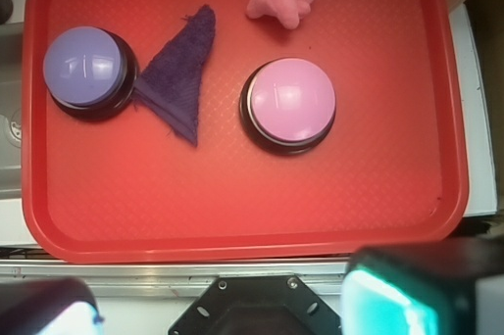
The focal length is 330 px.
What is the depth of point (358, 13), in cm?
31.5
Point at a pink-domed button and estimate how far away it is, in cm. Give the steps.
Position in the image: (289, 102)
Edges: (246, 102), (335, 102)
Span in the image = 335 - 246 = 89 px
Actual span: about 7.6 cm
Depth = focal length * actual span / span in the image = 330 * 7.6 / 89 = 28.2 cm
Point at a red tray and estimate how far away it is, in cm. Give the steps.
Position in the image: (223, 217)
Edges: (22, 105), (459, 98)
Span in the image = sqrt((459 - 22)^2 + (105 - 98)^2) = 437 px
Actual span: about 41.5 cm
Depth = focal length * actual span / span in the image = 330 * 41.5 / 437 = 31.3 cm
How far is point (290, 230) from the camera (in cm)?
29.8
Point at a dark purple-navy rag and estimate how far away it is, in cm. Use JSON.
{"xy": [177, 79], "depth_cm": 29.1}
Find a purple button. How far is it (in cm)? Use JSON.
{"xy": [84, 70], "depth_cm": 27.9}
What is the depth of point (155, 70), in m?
0.292
